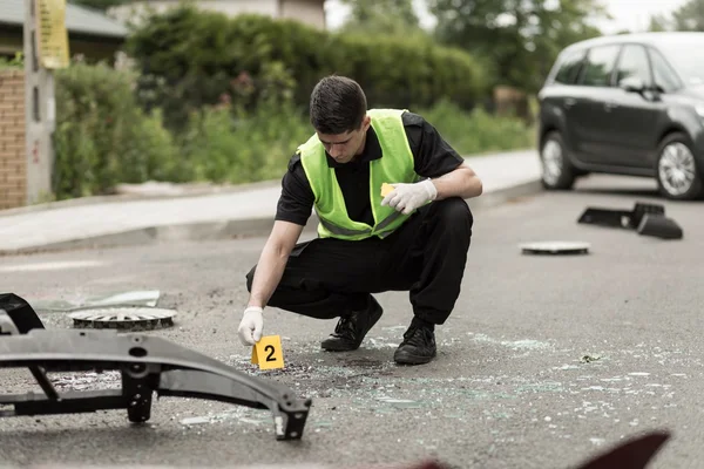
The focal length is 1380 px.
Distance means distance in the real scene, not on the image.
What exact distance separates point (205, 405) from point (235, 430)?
43 centimetres

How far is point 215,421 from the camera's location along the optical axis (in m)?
4.72

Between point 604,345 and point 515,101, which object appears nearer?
point 604,345

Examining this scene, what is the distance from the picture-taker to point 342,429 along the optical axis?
4.59 metres

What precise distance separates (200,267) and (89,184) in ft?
15.7

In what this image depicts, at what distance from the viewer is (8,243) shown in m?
10.6

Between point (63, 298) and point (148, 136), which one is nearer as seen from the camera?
point (63, 298)

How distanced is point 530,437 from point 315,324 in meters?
2.81

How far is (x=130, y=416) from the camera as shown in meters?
4.68

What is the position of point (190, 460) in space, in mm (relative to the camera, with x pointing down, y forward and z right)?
(686, 4184, -490)

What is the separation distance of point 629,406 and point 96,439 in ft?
6.13

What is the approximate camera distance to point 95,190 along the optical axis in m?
14.4

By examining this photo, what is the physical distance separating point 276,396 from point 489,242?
23.3ft

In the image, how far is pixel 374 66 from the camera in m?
26.0

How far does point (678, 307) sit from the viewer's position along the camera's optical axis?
7449mm

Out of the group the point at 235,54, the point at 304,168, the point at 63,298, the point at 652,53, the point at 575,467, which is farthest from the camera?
the point at 235,54

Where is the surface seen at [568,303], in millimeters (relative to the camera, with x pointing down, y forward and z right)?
(384, 7699, 1210)

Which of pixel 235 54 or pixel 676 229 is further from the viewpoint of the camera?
pixel 235 54

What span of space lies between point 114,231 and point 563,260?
12.2 feet

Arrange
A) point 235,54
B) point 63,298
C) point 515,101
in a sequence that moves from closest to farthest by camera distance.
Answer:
point 63,298
point 235,54
point 515,101

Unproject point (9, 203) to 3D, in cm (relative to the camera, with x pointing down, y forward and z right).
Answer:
(-30, 1348, -335)

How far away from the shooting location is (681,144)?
14258mm

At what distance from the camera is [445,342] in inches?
254
